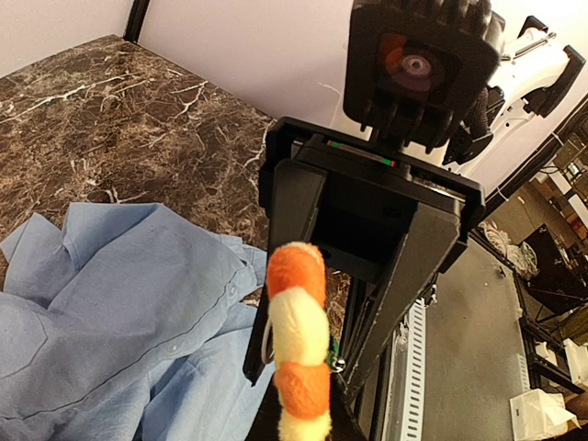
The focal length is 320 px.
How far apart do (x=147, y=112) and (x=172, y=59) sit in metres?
0.316

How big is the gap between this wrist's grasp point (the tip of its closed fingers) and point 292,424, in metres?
0.034

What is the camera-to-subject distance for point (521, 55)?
232mm

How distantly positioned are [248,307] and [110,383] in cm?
20.8

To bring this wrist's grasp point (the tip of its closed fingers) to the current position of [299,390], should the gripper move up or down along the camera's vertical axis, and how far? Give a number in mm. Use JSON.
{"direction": "up", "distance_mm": 17}

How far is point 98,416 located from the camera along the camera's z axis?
16.2cm

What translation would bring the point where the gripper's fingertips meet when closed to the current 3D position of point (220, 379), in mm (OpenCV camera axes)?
(-63, 88, 157)

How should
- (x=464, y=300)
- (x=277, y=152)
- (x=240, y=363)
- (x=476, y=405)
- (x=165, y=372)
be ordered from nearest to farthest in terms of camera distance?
(x=277, y=152)
(x=165, y=372)
(x=240, y=363)
(x=476, y=405)
(x=464, y=300)

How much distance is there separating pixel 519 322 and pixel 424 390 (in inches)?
18.92

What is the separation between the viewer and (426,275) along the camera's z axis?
10.1 centimetres

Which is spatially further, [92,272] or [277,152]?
[92,272]

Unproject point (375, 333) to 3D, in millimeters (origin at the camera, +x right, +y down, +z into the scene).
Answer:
(28, 38, 97)

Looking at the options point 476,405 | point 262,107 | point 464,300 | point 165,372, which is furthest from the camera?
point 262,107

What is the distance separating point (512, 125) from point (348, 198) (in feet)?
1.310

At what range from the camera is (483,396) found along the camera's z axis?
16.67 inches

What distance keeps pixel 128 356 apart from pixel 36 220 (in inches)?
8.86

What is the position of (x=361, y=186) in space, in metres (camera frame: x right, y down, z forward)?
(0.028, -0.012, 0.119)

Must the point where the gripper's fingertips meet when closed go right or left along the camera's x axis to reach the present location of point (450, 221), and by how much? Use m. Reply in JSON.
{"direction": "right", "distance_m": 0.057}

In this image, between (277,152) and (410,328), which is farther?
(410,328)

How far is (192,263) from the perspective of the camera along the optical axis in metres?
0.232

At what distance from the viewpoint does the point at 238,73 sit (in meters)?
0.675

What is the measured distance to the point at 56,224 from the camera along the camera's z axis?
29.1 cm

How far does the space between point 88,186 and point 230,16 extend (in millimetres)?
502

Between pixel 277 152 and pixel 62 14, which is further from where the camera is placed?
pixel 62 14

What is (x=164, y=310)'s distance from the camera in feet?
0.613

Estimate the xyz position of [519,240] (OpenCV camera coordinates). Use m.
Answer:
(2.811, 0.261, 3.147)

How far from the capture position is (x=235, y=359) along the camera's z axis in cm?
28.9
